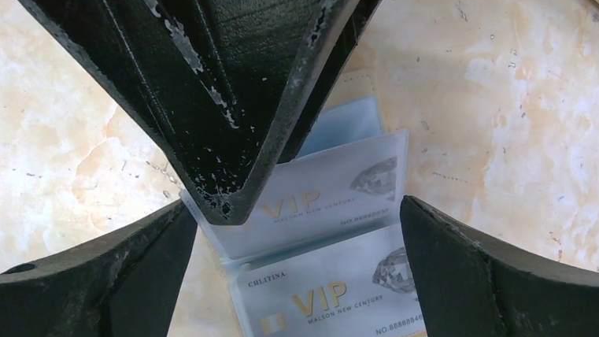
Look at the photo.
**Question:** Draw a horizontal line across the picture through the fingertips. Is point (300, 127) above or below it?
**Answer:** above

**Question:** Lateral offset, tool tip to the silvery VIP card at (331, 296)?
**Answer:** 1.5 centimeters right

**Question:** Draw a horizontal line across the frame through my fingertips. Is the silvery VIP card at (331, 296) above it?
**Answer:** no

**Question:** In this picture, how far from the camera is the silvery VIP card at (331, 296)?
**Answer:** 16.4 centimeters

